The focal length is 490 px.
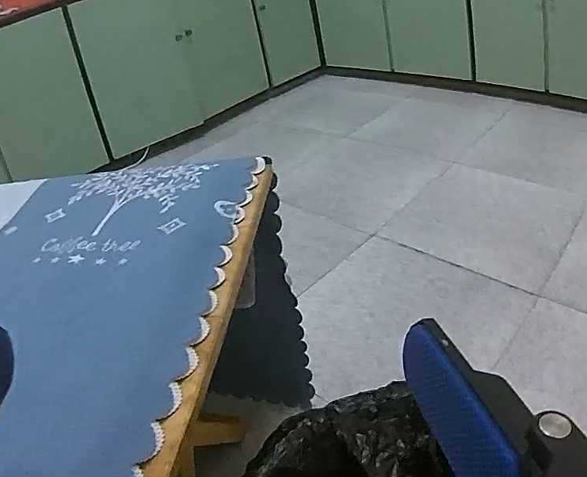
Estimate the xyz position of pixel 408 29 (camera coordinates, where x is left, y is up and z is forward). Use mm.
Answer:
(-594, 992, 2184)

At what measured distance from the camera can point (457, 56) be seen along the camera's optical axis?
207.8 centimetres

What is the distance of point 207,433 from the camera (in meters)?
0.667

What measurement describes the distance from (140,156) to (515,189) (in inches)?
59.93

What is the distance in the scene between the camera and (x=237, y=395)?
905mm

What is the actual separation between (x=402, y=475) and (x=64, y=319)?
1.272 feet

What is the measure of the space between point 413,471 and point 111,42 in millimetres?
1856

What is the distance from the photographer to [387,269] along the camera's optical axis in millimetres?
1204

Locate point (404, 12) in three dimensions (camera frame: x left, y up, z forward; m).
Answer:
(-0.573, 1.066, 2.139)

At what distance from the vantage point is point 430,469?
49.1cm

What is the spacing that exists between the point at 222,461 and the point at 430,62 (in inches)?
80.03

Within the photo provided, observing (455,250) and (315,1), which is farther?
(315,1)

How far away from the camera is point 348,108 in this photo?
7.176ft

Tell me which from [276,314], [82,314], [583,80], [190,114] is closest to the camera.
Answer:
[82,314]

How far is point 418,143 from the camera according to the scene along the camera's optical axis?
1.768 m

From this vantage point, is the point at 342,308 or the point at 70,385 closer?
the point at 70,385

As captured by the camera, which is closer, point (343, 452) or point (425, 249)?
point (343, 452)

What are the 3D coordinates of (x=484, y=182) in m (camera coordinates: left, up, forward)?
(-0.615, 0.162, 1.466)

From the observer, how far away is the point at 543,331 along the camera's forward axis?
0.942 m

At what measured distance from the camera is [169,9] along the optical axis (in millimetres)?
1888

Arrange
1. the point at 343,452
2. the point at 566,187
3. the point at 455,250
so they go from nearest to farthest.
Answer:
the point at 343,452, the point at 455,250, the point at 566,187

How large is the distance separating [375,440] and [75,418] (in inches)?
12.87

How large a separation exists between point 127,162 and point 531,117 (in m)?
1.736
